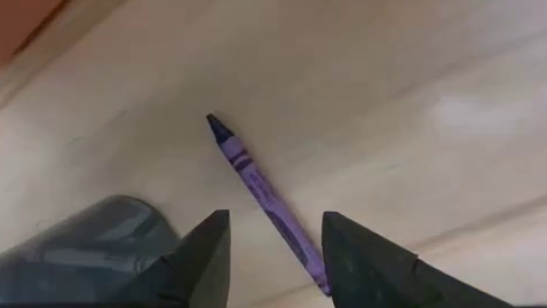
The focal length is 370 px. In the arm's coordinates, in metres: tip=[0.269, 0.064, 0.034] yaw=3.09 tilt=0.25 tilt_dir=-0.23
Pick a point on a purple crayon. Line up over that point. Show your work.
Purple crayon: at (284, 221)
Going straight down, the gripper lands at: (295, 177)
Offset right in the picture ≈ -0.004 m
Offset up in the picture ≈ -0.019 m
Picture right, in the arm's axes = (cos(yaw), sin(yaw)) = (cos(3.09), sin(3.09)) = (-0.999, 0.052)
Picture up, in the arm's axes = (-sin(yaw), cos(yaw)) = (-0.052, -0.999)
Move = offset right * picture right + offset up * picture up = -0.004 * (-0.999, 0.052) + (-0.019) * (-0.052, -0.999) = (0.005, 0.019) m
Target = tip + move = (0.269, 0.064) + (0.005, 0.019) = (0.274, 0.083) m
Distance to move = sqrt(0.005^2 + 0.019^2) = 0.01965 m
Lined up before the move (within 0.02 m)? 0.01965 < 0.02, so yes
